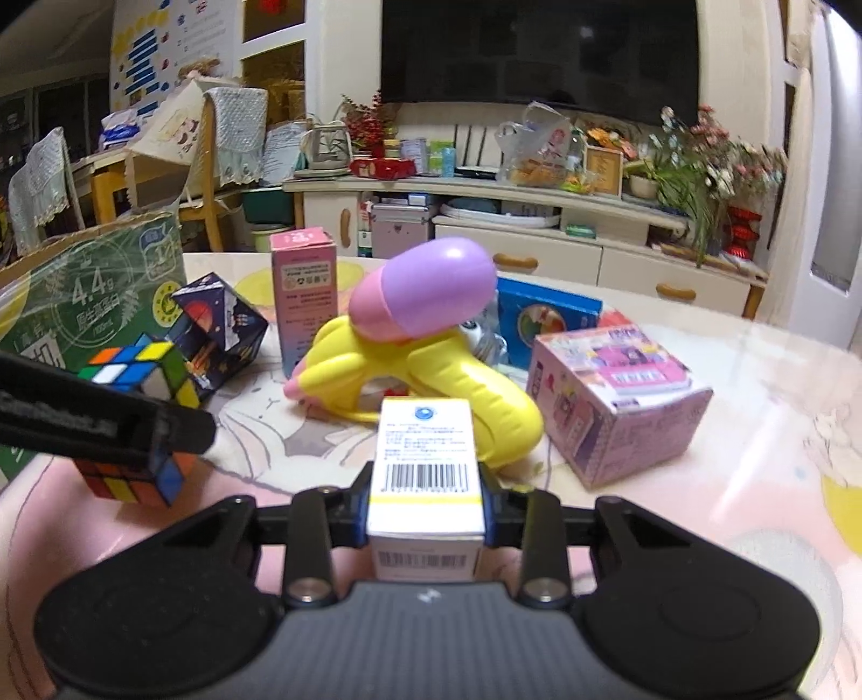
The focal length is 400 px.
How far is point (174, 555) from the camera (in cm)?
5.5
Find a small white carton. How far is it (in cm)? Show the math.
Location: (425, 458)
Endpoints: (370, 489), (481, 489)
Span in the image = 481 - 370 = 111 px
Real span ≈ 2.9 cm
Depth = focal length · real span / span in the image = 400 · 2.9 / 111 = 10.5 cm
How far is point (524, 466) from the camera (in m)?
0.182
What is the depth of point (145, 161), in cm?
107.6
